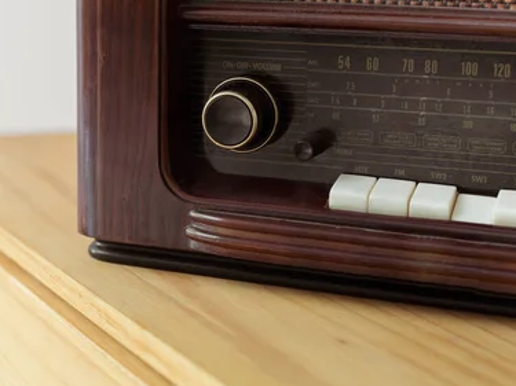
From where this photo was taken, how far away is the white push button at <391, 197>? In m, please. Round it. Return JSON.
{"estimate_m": 0.77}
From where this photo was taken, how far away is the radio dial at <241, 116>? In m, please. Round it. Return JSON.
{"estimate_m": 0.80}
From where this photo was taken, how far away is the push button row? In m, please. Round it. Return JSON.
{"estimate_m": 0.76}
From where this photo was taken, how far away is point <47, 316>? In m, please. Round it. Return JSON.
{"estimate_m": 0.83}
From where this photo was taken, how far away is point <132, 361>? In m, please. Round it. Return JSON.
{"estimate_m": 0.76}
